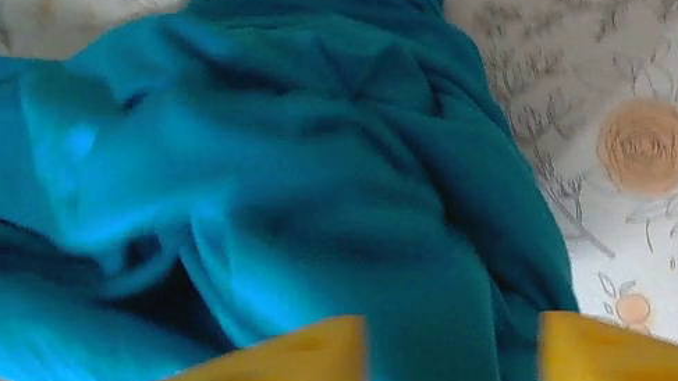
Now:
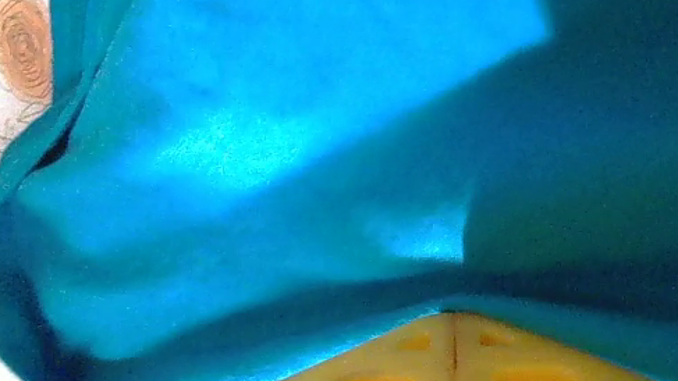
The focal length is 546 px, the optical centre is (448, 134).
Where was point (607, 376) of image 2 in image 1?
on the gripper
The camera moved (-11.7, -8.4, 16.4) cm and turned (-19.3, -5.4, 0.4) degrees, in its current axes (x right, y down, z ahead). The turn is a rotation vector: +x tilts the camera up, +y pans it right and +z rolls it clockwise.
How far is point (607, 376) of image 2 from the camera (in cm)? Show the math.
Match in image 1: it moves with the camera, so can't triangulate
Estimated depth ≈ 6.8 cm
